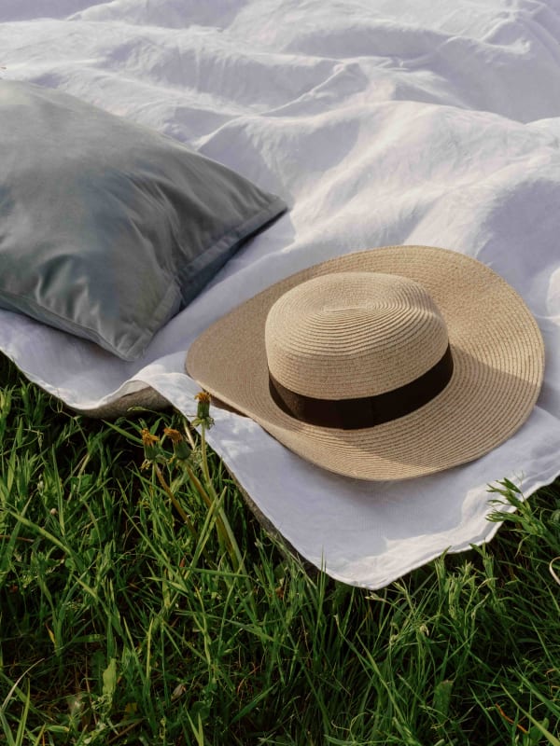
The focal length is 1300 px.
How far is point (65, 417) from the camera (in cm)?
147.2
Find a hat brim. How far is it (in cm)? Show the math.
Location: (424, 431)
Edges: (197, 380), (541, 361)
Apparent size = sqrt((541 - 197)^2 + (380 - 361)^2) = 345 px
Real size ≈ 36.7 cm
Depth = focal length * real size / apparent size = 1300 * 36.7 / 345 = 138.3 cm
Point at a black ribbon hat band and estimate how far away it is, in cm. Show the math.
Location: (366, 405)
Edges: (286, 412), (448, 382)
Apparent size = sqrt((448 - 286)^2 + (412 - 382)^2) = 165 px
Real size ≈ 16.9 cm
Depth = focal length * real size / apparent size = 1300 * 16.9 / 165 = 133.2 cm
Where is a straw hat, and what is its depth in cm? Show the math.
Location: (380, 361)
Edges: (187, 364), (542, 361)
Apparent size = sqrt((542 - 187)^2 + (364 - 361)^2) = 355 px
Real size ≈ 36.9 cm
Depth = focal length * real size / apparent size = 1300 * 36.9 / 355 = 135.1 cm
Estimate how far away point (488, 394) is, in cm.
133.8
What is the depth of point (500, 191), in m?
1.563
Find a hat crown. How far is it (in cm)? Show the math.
Location: (353, 335)
Edges: (267, 346), (444, 324)
Apparent size = sqrt((444 - 267)^2 + (346 - 324)^2) = 178 px
Real size ≈ 18.3 cm
Depth = focal length * real size / apparent size = 1300 * 18.3 / 178 = 133.7 cm
